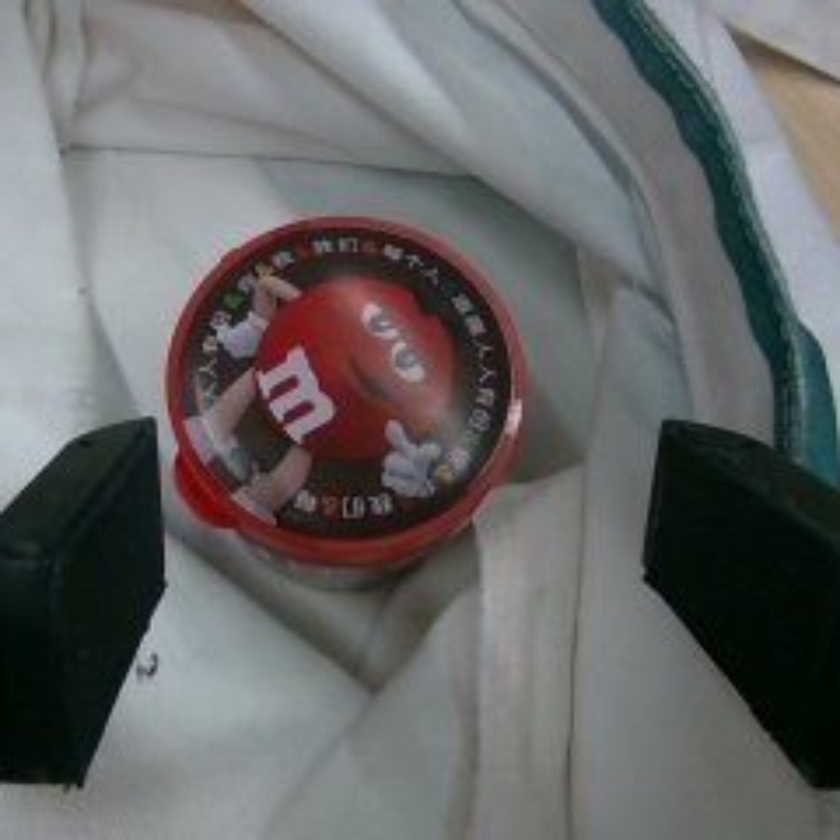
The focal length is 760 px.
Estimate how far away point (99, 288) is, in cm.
22.0
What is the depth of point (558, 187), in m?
0.171
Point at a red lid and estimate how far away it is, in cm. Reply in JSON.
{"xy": [348, 369], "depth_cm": 13.3}
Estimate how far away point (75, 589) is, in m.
0.071
